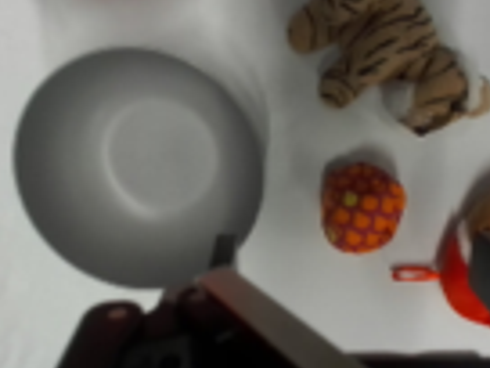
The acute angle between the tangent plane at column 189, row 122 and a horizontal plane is 1 deg.
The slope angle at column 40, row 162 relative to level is 70 deg.
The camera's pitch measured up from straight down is 17 deg.
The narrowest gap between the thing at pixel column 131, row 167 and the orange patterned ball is 2 inches.
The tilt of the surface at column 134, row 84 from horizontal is 48 deg.
